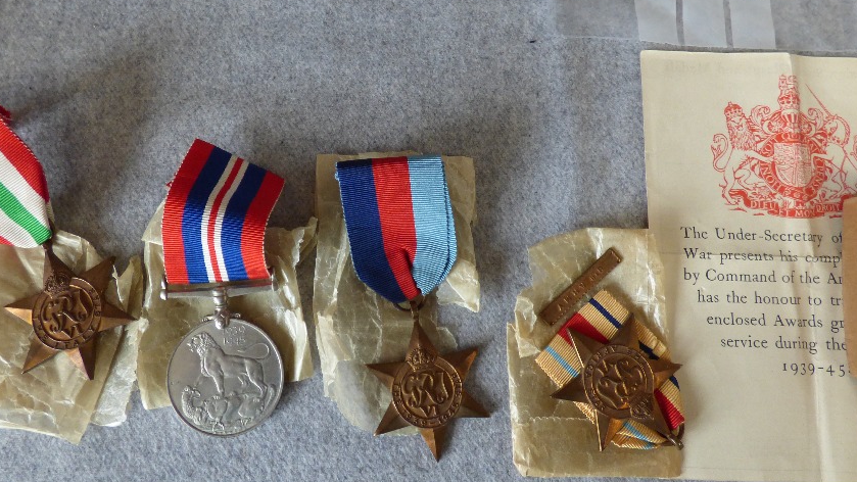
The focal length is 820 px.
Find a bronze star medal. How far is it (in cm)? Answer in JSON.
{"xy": [68, 314], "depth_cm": 26.5}
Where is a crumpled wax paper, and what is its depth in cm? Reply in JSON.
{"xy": [366, 310], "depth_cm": 27.3}
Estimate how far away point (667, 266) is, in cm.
28.3
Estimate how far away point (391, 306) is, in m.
0.275
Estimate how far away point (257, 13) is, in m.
0.295
